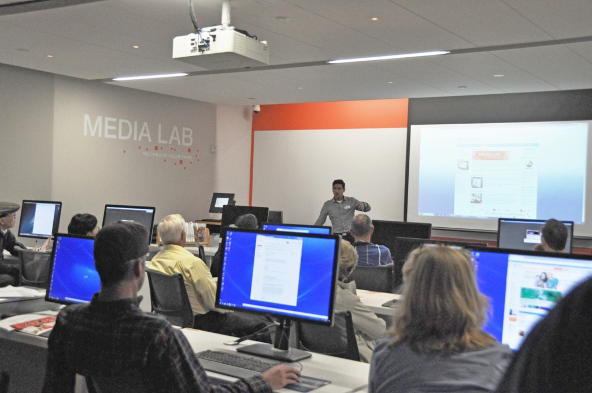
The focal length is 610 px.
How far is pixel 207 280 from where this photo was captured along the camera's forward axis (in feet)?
12.5

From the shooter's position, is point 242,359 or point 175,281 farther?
point 175,281

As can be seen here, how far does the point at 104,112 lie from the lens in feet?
29.1

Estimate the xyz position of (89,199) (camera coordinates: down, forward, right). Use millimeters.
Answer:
(46, 8742, -2955)

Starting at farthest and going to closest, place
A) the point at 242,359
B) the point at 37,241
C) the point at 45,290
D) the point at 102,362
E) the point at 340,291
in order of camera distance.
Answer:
the point at 37,241
the point at 45,290
the point at 340,291
the point at 242,359
the point at 102,362

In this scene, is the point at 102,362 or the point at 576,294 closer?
the point at 576,294

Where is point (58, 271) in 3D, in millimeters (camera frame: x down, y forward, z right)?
(379, 3090, -1205)

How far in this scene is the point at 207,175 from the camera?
35.3 feet

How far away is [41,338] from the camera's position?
2.73m

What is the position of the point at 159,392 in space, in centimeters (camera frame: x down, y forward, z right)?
(56, 173, -39)

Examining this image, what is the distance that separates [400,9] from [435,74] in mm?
2584

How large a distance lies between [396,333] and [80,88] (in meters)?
7.83

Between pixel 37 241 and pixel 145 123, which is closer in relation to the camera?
pixel 37 241

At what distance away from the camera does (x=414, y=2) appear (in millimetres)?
4445

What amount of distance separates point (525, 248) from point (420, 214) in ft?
13.1

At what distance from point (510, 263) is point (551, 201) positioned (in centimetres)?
668

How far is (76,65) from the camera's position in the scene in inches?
288

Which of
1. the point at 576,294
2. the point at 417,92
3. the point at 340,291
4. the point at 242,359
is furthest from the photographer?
the point at 417,92

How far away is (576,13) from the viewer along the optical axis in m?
4.61

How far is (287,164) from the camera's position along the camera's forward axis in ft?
36.3

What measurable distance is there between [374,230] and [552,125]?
4.04 metres

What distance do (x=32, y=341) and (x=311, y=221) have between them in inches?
318

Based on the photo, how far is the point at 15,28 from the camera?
224 inches
